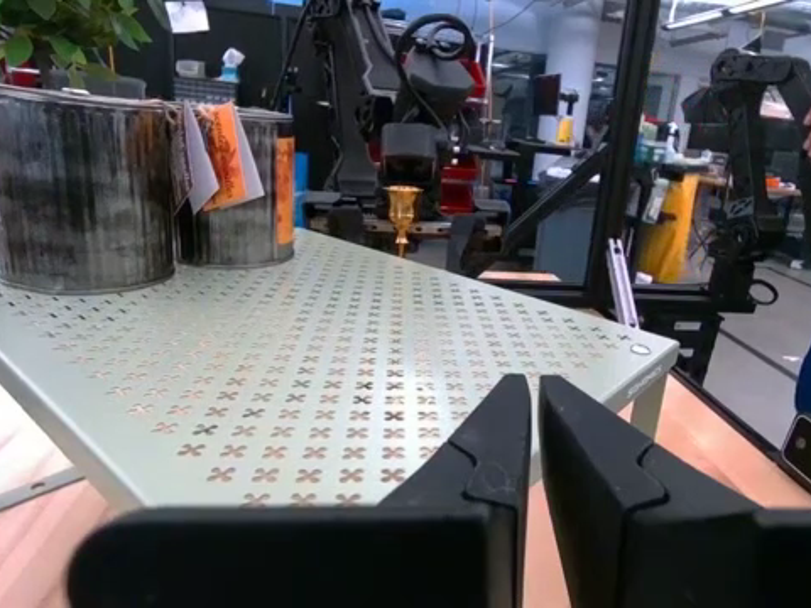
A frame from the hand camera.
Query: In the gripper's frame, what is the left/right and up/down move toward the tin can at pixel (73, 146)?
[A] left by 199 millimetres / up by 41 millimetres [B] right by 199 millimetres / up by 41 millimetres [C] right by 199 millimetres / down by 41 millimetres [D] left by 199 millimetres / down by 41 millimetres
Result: A
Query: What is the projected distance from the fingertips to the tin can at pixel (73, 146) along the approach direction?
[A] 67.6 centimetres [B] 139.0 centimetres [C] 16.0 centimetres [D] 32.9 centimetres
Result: C
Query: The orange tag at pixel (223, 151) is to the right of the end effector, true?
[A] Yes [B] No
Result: B
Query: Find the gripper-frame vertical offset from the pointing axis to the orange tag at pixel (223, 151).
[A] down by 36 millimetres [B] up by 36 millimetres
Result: B
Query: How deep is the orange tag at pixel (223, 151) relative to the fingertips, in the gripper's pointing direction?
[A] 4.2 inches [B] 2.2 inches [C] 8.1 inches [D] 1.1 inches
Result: C
